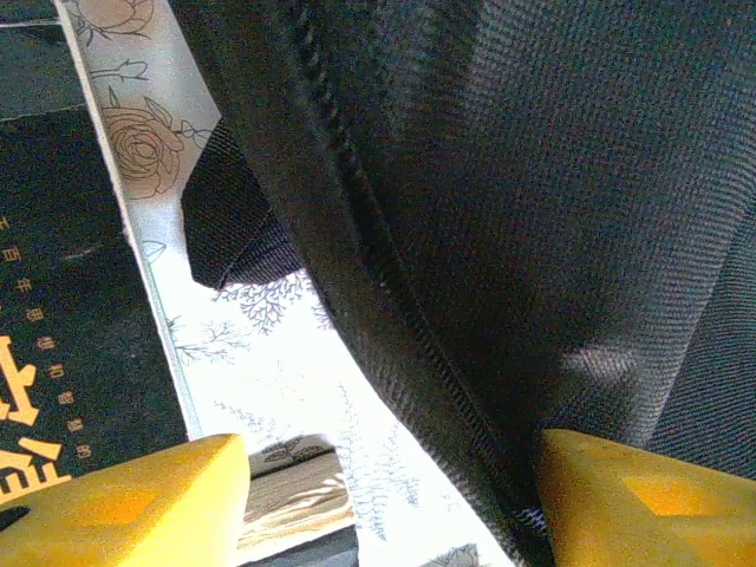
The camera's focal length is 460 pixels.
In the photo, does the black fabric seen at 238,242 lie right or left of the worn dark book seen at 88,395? right
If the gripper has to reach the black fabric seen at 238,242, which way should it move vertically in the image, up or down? up
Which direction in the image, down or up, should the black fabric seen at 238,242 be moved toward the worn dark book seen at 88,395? down
